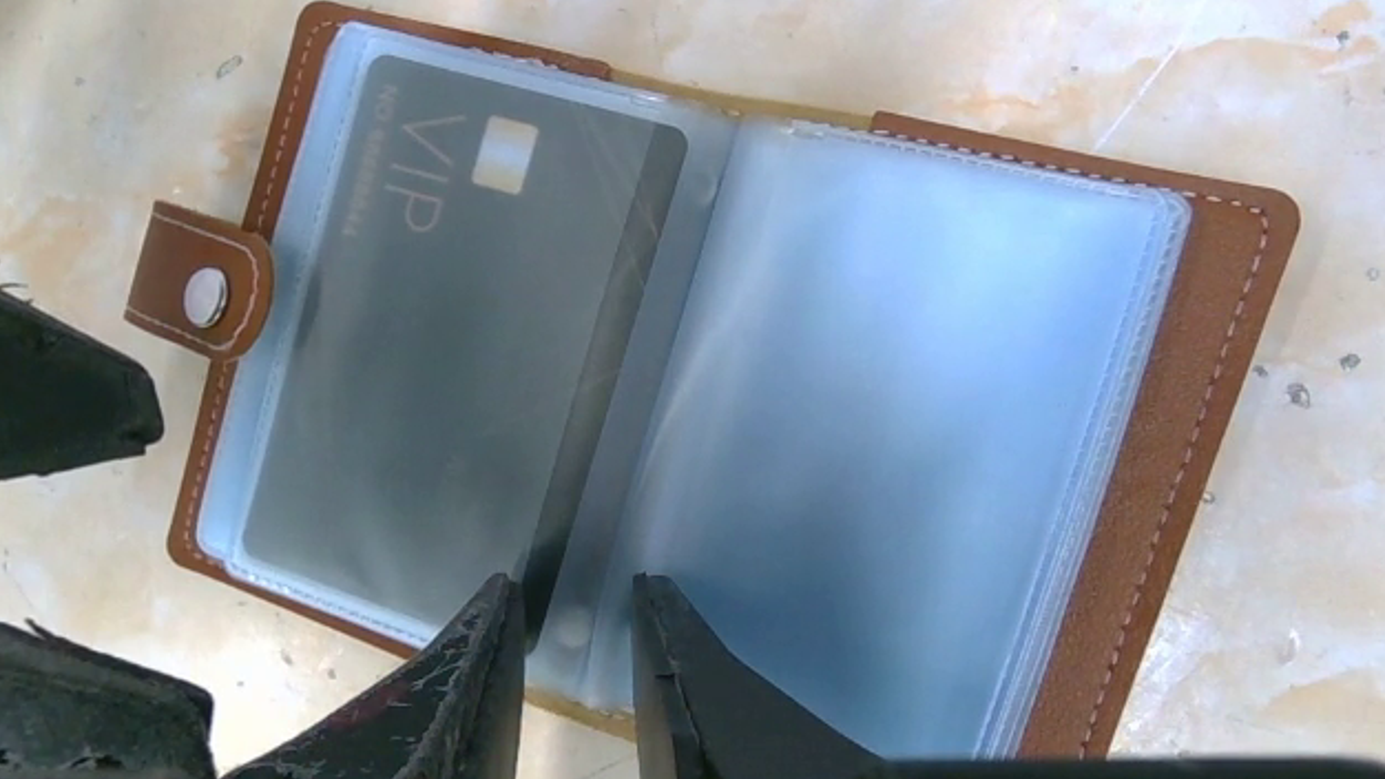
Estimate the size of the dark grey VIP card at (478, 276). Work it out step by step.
Actual size ≈ 8.5 cm
Opposite edges: (382, 604), (532, 92)
Size in pixels = √((532 − 382)² + (604 − 92)²) = 534 px
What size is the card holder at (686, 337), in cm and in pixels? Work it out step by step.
Actual size ≈ 16.7 cm
Opposite edges: (132, 296), (1190, 510)
Size in pixels = √((1190 − 132)² + (510 − 296)²) = 1079 px
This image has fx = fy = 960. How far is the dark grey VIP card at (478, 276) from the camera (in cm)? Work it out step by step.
Depth = focal length × actual size / size in pixels = 960 × 8.5 / 534 = 15.3 cm
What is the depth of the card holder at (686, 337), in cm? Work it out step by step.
Depth = focal length × actual size / size in pixels = 960 × 16.7 / 1079 = 14.9 cm
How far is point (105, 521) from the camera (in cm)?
18.6
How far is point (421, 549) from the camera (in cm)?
15.5
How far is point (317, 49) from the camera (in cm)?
17.0
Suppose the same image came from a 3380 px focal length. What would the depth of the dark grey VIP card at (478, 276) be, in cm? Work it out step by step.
Depth = focal length × actual size / size in pixels = 3380 × 8.5 / 534 = 53.8 cm
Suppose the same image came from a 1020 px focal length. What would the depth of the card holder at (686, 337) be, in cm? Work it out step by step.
Depth = focal length × actual size / size in pixels = 1020 × 16.7 / 1079 = 15.8 cm
